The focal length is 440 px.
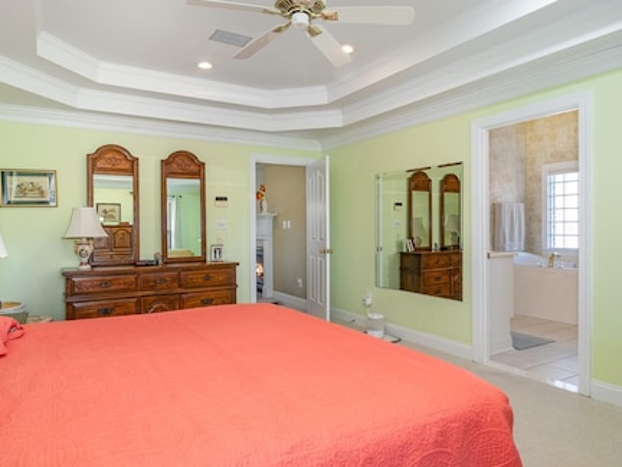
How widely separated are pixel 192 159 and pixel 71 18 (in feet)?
6.81

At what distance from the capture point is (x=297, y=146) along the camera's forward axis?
19.2 ft

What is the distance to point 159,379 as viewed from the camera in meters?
1.60

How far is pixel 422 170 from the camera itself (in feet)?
14.9

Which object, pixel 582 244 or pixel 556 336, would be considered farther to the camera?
pixel 556 336

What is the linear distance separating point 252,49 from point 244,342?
1.79m

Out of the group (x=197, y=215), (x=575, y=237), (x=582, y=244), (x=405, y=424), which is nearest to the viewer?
(x=405, y=424)

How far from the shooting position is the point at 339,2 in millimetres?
2969

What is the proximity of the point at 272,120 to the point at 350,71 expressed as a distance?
1.31 meters

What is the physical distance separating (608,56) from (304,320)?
2.72 meters

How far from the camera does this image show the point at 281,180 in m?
7.43

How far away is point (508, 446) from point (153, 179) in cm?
440

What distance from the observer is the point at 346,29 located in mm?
3363

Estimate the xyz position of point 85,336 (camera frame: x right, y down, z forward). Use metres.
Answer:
(-1.17, 0.53, 2.28)

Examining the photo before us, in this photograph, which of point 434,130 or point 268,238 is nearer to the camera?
point 434,130

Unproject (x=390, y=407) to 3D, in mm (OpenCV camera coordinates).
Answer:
(246, 536, 1355)

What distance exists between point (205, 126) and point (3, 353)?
3.60 meters

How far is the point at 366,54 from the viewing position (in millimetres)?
3838

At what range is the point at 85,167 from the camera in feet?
14.9

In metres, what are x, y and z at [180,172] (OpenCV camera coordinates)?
(-1.48, -0.69, 5.00)

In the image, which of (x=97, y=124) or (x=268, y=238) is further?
(x=268, y=238)

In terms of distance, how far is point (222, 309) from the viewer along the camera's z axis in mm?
2975

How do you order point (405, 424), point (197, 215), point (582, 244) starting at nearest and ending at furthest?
1. point (405, 424)
2. point (582, 244)
3. point (197, 215)
